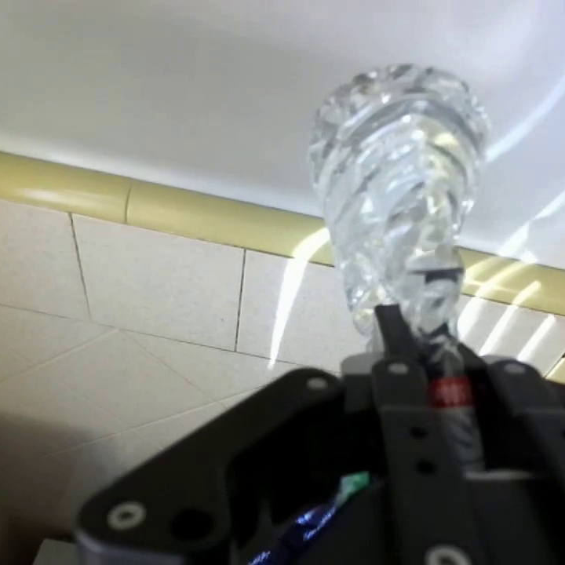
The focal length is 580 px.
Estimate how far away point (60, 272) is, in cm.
39.7
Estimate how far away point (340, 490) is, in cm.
12.4
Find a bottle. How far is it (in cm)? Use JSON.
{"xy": [399, 134], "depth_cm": 16.7}
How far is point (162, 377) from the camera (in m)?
0.474
